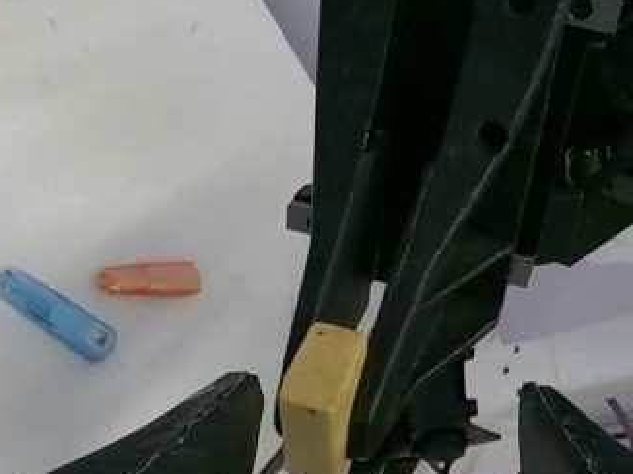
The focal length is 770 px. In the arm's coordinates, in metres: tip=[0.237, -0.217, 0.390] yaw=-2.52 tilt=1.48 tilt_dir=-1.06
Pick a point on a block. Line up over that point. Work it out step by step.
Block: pixel (321, 408)
Spot straight below the gripper: (318, 416)
Gap right in the image ≈ 0.000 m
Gap up in the image ≈ 0.001 m
Image right, in the arm's axes = (cos(yaw), sin(yaw)) = (cos(-2.52), sin(-2.52)) = (-0.813, -0.582)
Image up, in the arm's axes = (-sin(yaw), cos(yaw)) = (0.582, -0.813)
Move = gap right × image right + gap up × image up = 0.000 × (-0.813, -0.582) + 0.001 × (0.582, -0.813) = (0.001, -0.001) m
New position = tip + move = (0.237, -0.217) + (0.001, -0.001) = (0.238, -0.218) m
Length of the move = √(0.001² + (-0.001)²) = 0.001 m
Lined up to begin with (within 0.02 m)? 0.001 < 0.02, so yes
